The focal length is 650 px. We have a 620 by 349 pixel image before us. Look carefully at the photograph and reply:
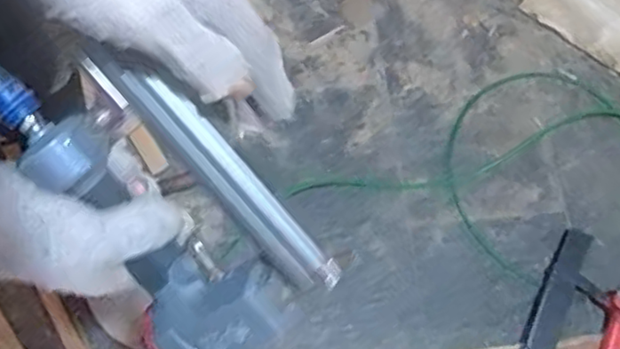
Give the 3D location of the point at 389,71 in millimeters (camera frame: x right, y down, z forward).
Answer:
(155, -207, 1315)

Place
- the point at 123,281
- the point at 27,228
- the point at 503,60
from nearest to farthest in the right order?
the point at 27,228, the point at 123,281, the point at 503,60

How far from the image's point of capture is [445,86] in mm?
1308

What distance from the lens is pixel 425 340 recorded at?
3.733 feet

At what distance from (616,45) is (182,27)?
3.881 ft

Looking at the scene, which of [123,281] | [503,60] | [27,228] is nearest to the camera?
[27,228]

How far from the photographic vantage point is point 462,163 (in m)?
1.265

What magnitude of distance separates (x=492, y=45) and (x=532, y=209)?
0.336 meters

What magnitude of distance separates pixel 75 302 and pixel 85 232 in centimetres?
86.6

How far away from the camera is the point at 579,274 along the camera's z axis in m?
1.180

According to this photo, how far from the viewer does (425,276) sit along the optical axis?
3.895 feet

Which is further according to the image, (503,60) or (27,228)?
(503,60)

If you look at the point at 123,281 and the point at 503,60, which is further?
the point at 503,60

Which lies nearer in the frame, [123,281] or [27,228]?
[27,228]

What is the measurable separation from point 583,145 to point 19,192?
1.130m

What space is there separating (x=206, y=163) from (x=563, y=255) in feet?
3.247

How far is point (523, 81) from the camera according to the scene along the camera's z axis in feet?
4.289

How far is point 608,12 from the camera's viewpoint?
1.286 metres

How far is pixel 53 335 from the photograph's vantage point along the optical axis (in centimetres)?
113.1

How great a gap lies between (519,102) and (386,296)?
46.2cm

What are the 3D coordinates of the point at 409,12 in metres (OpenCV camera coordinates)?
(0.198, -0.332, 1.345)

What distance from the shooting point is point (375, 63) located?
1317 mm

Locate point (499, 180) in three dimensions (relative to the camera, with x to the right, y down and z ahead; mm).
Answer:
(350, 11, 1255)
